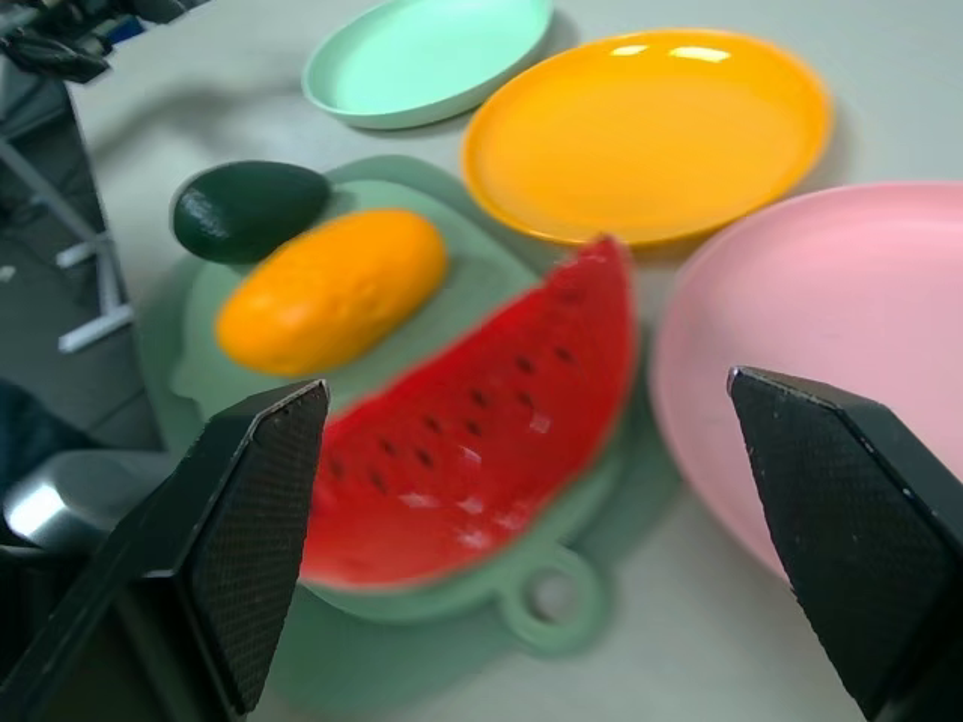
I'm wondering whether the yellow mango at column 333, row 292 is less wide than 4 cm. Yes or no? no
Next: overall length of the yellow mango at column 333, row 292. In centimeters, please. 10.7 cm
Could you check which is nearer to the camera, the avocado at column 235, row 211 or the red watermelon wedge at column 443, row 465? the red watermelon wedge
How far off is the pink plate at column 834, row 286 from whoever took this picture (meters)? 0.250 m
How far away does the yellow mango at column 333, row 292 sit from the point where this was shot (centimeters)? 25.8 cm
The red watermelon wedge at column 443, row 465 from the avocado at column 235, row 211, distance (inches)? 8.4 in
